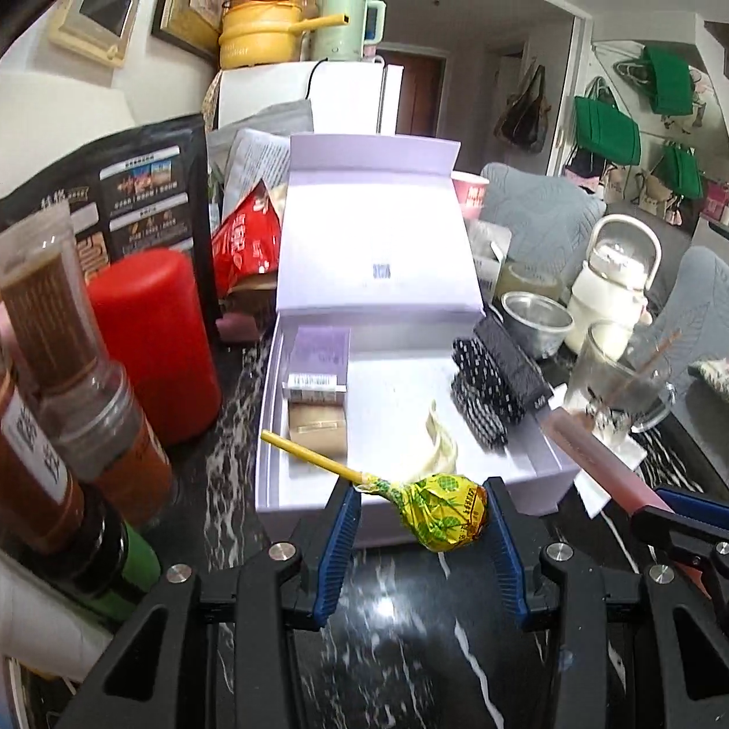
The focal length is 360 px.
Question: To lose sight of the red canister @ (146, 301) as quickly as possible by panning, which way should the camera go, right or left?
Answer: right

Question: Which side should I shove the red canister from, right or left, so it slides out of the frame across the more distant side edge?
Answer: left

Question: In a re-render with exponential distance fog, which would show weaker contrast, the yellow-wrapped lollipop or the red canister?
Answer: the red canister

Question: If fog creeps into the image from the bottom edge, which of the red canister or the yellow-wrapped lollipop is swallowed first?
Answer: the yellow-wrapped lollipop

